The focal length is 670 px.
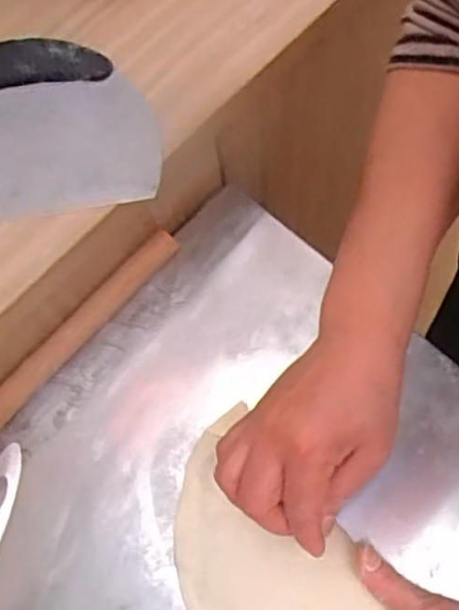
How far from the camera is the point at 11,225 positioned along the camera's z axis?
419mm

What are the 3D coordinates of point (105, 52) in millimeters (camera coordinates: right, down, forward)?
(-79, -162, 455)

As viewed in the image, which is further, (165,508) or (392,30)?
(392,30)

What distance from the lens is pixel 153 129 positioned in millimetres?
434

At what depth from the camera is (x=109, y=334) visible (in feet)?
1.594

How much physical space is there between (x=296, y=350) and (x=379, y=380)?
113 millimetres

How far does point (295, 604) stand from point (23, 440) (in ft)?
0.705

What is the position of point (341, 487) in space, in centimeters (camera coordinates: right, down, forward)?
(6.2, 10.2, 36.4)

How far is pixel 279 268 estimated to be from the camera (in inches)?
19.53

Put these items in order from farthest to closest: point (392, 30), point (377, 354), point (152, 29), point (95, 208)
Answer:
point (392, 30) > point (152, 29) > point (95, 208) > point (377, 354)

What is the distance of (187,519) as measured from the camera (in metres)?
0.432

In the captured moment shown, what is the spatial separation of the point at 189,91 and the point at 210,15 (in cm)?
6.3

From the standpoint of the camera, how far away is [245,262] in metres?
0.499

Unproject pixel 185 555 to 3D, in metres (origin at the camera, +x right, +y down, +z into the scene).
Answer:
(-0.028, 0.162, 0.425)

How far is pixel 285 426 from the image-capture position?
0.349 m

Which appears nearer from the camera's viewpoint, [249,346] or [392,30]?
[249,346]

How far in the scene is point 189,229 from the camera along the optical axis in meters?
0.506

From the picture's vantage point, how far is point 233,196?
0.515 metres

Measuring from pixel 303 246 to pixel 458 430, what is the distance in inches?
6.86

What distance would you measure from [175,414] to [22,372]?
10.8cm

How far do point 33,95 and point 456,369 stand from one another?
333 mm

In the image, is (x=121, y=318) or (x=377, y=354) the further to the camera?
(x=121, y=318)

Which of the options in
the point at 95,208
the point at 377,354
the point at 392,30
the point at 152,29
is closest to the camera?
the point at 377,354
